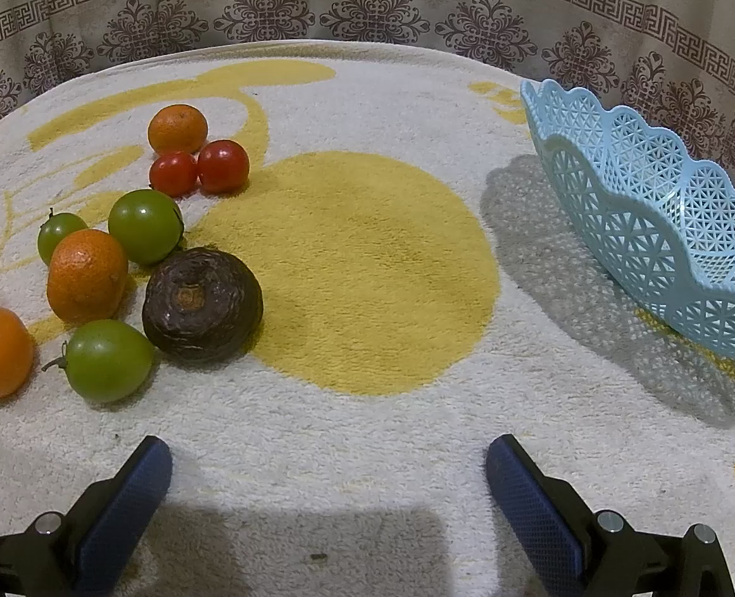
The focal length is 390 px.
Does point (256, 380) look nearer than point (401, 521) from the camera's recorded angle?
No

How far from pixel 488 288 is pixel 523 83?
10.9cm

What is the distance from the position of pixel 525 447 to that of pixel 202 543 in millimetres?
101

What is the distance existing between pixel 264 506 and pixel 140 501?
3.5 centimetres

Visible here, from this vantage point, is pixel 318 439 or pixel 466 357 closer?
pixel 318 439

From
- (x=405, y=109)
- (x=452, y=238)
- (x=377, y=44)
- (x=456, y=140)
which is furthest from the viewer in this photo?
(x=377, y=44)

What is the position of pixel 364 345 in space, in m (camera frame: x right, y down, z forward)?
(-0.001, 0.016, 0.134)

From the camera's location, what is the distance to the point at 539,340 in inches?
5.36

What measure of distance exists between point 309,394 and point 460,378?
50 millimetres

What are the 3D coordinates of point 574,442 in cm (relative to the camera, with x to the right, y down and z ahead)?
(7.0, 4.5, 10.9)

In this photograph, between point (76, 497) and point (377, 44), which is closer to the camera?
point (76, 497)

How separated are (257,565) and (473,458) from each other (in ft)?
0.232

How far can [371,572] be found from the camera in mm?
85

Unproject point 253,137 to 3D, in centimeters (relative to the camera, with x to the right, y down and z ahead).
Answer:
(-7.5, -11.1, 24.2)

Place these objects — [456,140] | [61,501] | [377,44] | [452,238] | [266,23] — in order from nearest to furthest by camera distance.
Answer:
1. [61,501]
2. [452,238]
3. [456,140]
4. [377,44]
5. [266,23]

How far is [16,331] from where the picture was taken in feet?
0.335

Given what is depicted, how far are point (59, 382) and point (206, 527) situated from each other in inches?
3.29

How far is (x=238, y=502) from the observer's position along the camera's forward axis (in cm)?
9.5

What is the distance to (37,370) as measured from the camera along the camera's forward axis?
113 mm

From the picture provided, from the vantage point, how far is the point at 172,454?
10.2 centimetres

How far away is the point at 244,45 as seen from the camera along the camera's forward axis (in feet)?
1.309

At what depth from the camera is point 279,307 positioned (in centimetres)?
14.4

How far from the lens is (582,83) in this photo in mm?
478
